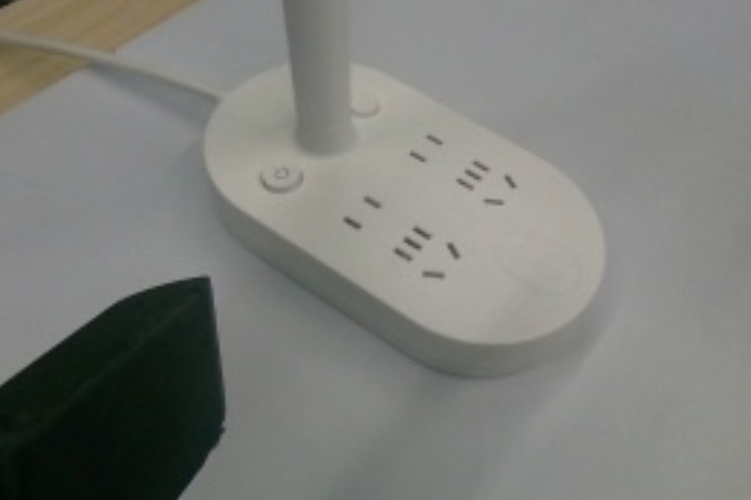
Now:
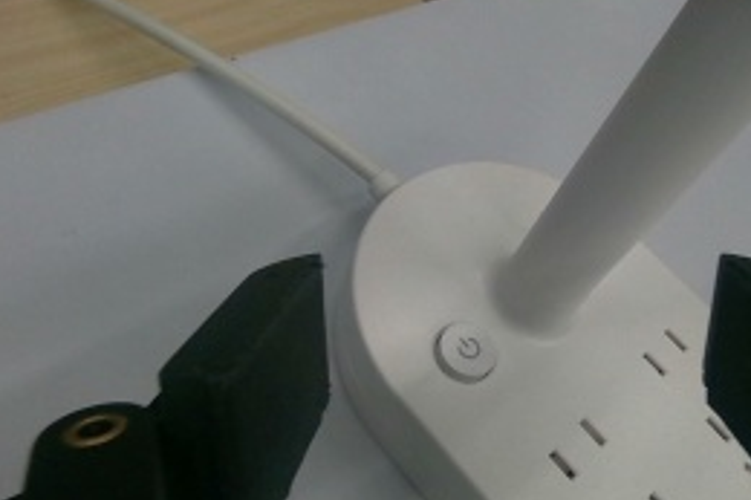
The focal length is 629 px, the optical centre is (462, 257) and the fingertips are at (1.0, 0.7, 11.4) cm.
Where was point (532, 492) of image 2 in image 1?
[333, 242]
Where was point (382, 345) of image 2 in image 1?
[226, 183]
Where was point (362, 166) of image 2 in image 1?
[209, 93]
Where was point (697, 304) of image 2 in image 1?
[452, 115]
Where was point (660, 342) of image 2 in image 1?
[422, 143]
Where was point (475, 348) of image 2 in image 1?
[285, 172]
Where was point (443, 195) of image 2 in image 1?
[258, 94]
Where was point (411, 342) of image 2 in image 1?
[245, 178]
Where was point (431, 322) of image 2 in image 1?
[258, 164]
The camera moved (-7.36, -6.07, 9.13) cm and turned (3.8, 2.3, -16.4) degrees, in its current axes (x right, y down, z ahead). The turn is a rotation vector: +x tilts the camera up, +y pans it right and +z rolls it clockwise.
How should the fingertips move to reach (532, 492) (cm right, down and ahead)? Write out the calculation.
Same point in image 1: (333, 242)
Lens distortion: small
With the camera's turn undone = (333, 242) rotated by (-3.8, -2.3, 16.4) degrees = (311, 244)
Parallax in y = 244 - 492 = -248 px
Pixels from centre = 244 - 257 = -13 px
Depth = (focal length · move down - pixels from centre · move ahead) / parallax = (629 · (-6.07) - (-13) · 9.13) / (-248) = (-3818.03 - (-118.69)) / (-248) = -3699.34 / (-248) = 14.9 cm
Right of the camera = (x - centre x) · depth / focal length = (532 - 462) · 14.9 / 629 = 1.7 cm
Down from the camera = (y - centre y) · depth / focal length = (492 - 257) · 14.9 / 629 = 5.6 cm
Offset = (right, down, depth) - fingertips = (1.7, 5.6, 14.9) - (1.0, 0.7, 11.4) = (0.7, 4.9, 3.5) cm
Between the fingers? no
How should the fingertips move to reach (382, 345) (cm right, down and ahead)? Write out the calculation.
Same point in image 1: (226, 183)
Lens distortion: small
With the camera's turn undone = (226, 183) rotated by (-3.8, -2.3, 16.4) degrees = (224, 156)
Parallax in y = 156 - 345 = -189 px
Pixels from centre = 156 - 257 = -101 px
Depth = (focal length · move down - pixels from centre · move ahead) / parallax = (629 · (-6.07) - (-101) · 9.13) / (-189) = (-3818.03 - (-922.13)) / (-189) = -2895.9 / (-189) = 15.3 cm
Right of the camera = (x - centre x) · depth / focal length = (382 - 462) · 15.3 / 629 = -1.9 cm
Down from the camera = (y - centre y) · depth / focal length = (345 - 257) · 15.3 / 629 = 2.1 cm
Offset = (right, down, depth) - fingertips = (-1.9, 2.1, 15.3) - (1.0, 0.7, 11.4) = (-2.9, 1.4, 3.9) cm
Between the fingers? no
